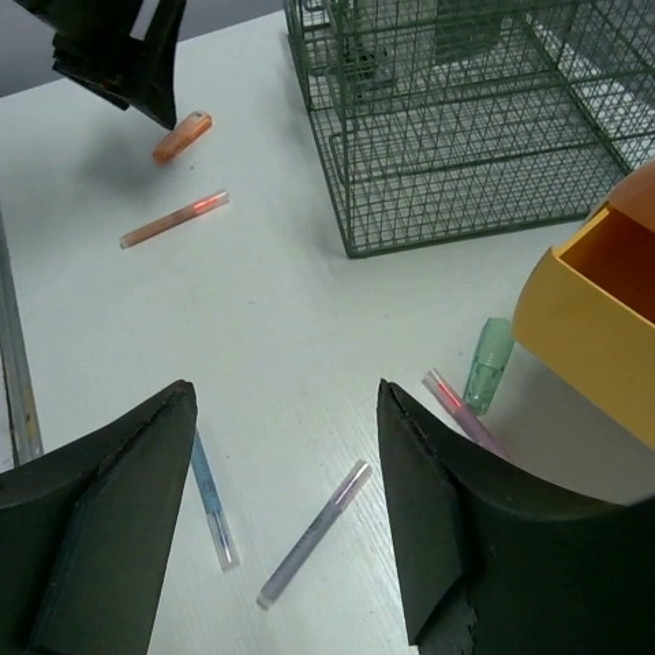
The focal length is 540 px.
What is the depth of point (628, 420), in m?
0.295
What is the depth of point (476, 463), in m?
0.090
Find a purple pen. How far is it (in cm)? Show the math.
Pixel: (315, 532)
Edge pixels: (260, 607), (368, 462)
Apparent span = sqrt((368 - 260)^2 + (607 - 462)^2) = 181 px
Physical span ≈ 12.4 cm
Distance from the camera = focal length * physical span / apparent span = 540 * 12.4 / 181 = 37.0 cm
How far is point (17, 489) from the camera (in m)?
0.074
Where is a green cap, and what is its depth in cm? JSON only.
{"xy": [489, 362], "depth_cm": 42.8}
